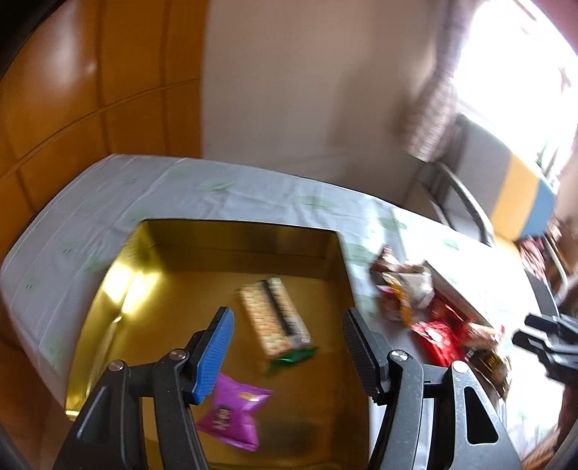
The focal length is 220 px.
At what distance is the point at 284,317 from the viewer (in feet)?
0.740

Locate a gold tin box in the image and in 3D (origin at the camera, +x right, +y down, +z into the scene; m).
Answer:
(108,289), at (-0.210, 0.044, 0.196)

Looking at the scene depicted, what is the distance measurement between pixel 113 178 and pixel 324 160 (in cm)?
116.0

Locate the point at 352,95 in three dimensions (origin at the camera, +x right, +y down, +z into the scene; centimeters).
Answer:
(35.7, -85.2, 94.7)

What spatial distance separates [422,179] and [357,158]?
0.432 m

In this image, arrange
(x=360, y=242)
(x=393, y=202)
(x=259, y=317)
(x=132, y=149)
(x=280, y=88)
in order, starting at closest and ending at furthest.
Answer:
(x=259, y=317) → (x=360, y=242) → (x=132, y=149) → (x=280, y=88) → (x=393, y=202)

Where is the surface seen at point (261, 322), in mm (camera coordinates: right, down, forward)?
(-26, 72, 219)

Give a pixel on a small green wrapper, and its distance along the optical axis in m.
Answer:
(293,358), 0.202 m

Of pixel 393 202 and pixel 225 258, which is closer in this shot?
pixel 225 258

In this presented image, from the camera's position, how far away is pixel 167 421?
4.1cm

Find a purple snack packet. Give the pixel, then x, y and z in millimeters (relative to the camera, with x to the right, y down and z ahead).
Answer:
(235, 412), at (-43, 133, 145)

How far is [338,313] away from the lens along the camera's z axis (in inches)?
9.93

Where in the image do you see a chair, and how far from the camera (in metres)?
(466, 203), 0.675 metres

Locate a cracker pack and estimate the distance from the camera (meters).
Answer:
[273, 316], 0.225 meters

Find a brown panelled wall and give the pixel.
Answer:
(90, 90)

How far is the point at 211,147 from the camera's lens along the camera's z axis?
4.431 feet

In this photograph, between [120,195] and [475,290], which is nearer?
[475,290]

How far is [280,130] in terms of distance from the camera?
1.196 meters

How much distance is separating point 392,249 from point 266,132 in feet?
3.862

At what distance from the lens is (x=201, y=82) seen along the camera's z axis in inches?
38.50

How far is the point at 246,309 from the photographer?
230mm

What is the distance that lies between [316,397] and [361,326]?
0.147 meters

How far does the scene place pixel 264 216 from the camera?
36.2 centimetres
